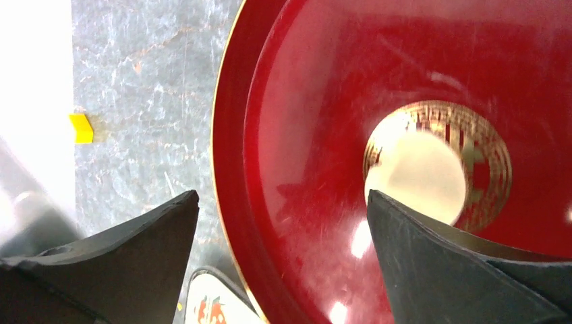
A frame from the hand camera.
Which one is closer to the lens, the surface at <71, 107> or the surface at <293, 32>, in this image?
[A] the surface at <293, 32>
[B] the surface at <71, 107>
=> A
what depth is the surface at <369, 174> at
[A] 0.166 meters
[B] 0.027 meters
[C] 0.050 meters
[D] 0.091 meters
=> A
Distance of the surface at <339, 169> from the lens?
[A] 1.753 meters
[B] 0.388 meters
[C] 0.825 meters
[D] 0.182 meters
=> D
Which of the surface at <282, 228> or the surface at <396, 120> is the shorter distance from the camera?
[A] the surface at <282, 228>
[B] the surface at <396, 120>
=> B
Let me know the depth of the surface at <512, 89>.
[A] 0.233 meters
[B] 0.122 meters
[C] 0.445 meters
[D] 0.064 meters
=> B
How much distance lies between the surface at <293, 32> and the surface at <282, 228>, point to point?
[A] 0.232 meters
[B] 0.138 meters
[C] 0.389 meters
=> B
